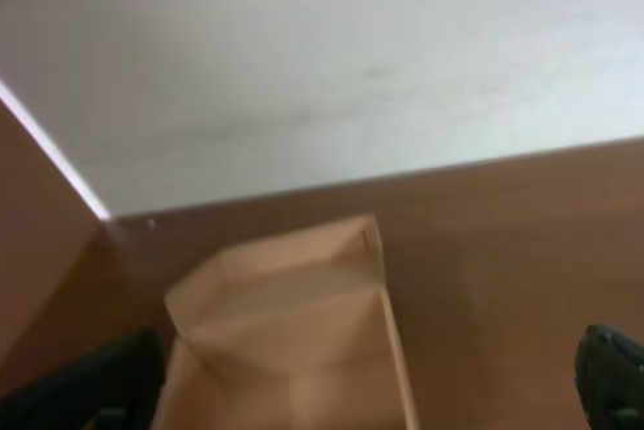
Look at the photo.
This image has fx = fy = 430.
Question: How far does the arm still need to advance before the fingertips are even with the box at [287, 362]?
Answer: Around 237 mm to go.

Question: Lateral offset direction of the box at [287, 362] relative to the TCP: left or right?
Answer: Left, that's it.

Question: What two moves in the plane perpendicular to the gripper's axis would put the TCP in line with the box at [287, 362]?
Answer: It's 88 mm to the left and 265 mm down.

